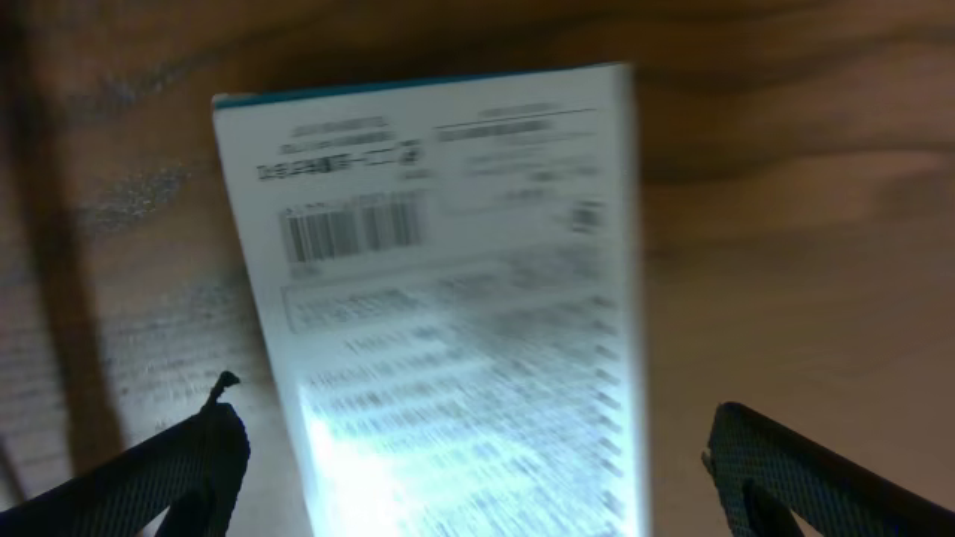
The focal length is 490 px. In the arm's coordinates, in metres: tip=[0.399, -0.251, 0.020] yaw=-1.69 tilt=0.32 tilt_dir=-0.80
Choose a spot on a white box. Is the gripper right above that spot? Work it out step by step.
White box: pixel (446, 299)
Where the gripper would land: (465, 427)
Offset right in the image ≈ -0.004 m
Offset up in the image ≈ 0.028 m
Image right, in the arm's axes = (cos(yaw), sin(yaw)) = (cos(-1.69), sin(-1.69)) = (-0.119, -0.993)
Image up, in the arm's axes = (-sin(yaw), cos(yaw)) = (0.993, -0.119)
Move = offset right × image right + offset up × image up = -0.004 × (-0.119, -0.993) + 0.028 × (0.993, -0.119) = (0.028, 0.001) m
New position = tip + move = (0.399, -0.251) + (0.028, 0.001) = (0.427, -0.250) m
Length of the move = √(0.028² + 0.001²) = 0.028 m
Lined up (within 0.02 m)? 0.028 ≥ 0.02, so no
